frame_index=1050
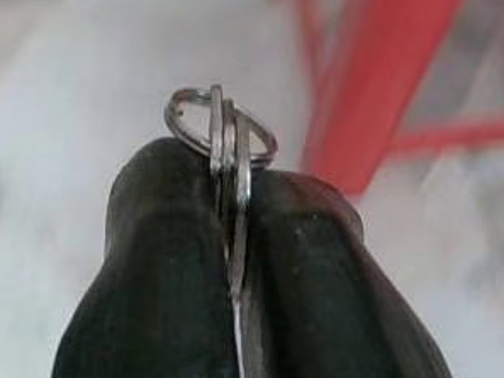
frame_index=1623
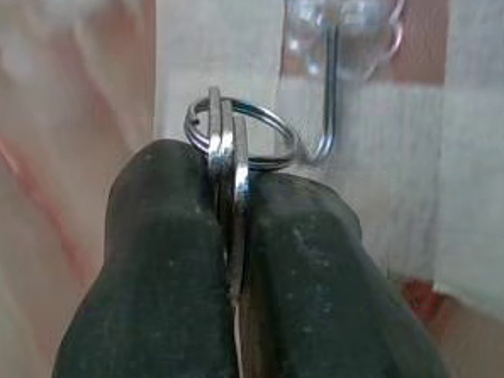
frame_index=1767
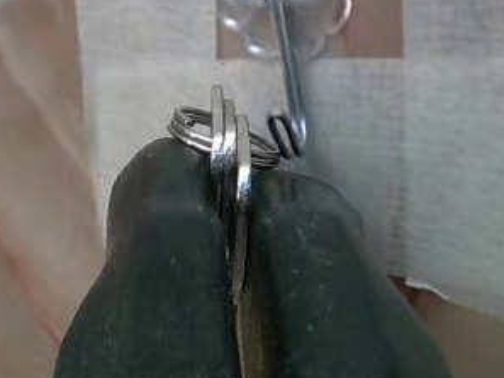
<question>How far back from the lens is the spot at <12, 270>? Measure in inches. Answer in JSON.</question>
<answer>{"value_in": 6.9}</answer>
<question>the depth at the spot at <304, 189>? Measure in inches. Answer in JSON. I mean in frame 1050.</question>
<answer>{"value_in": 3.4}</answer>
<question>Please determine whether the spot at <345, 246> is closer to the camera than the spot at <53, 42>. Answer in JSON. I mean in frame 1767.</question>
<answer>{"value": true}</answer>
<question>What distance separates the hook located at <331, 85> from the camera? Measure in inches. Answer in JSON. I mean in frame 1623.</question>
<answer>{"value_in": 4.9}</answer>
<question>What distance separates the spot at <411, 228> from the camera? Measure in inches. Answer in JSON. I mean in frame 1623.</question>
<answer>{"value_in": 4.8}</answer>
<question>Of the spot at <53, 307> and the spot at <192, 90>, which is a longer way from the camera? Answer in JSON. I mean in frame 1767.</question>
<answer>{"value": "spot at <53, 307>"}</answer>
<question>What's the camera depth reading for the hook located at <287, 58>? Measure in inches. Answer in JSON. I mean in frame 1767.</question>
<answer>{"value_in": 4.2}</answer>
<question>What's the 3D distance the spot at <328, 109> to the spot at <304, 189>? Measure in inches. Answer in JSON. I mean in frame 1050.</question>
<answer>{"value_in": 25.1}</answer>
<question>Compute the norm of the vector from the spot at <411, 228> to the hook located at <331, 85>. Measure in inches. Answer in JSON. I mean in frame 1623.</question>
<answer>{"value_in": 1.1}</answer>
